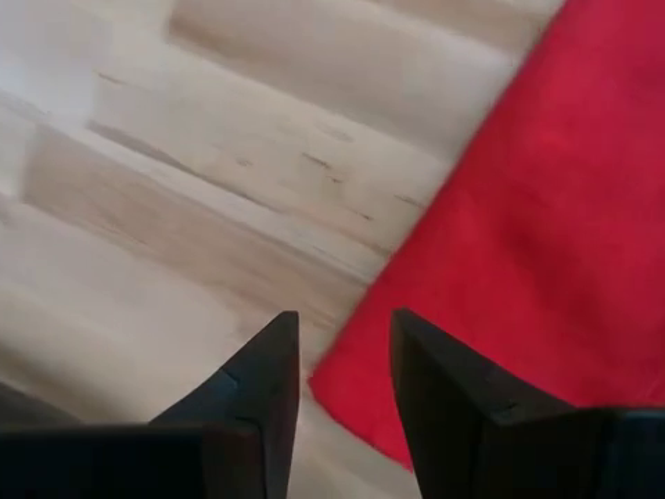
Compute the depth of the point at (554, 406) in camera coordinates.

6.3 centimeters

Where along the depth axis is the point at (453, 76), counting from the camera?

17.8 centimeters

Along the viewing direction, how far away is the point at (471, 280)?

18.0 centimeters

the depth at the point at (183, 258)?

19.9 centimeters

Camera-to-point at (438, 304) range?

18.3 centimeters

